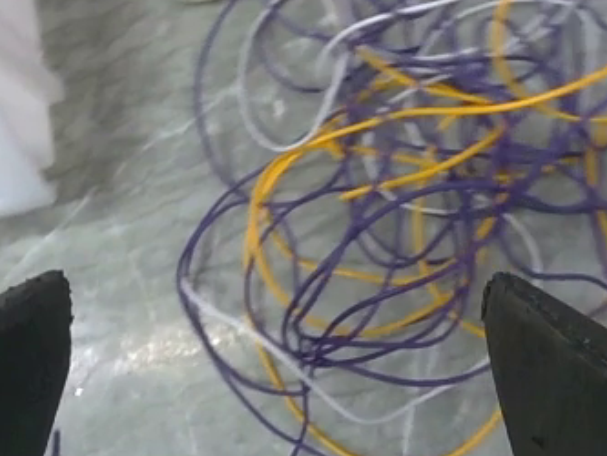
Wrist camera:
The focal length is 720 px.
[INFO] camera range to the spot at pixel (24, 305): 12.5 centimetres.
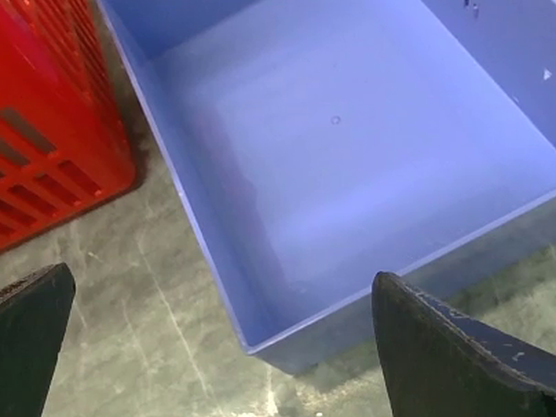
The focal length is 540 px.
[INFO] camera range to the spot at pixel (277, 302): 26.2 centimetres.
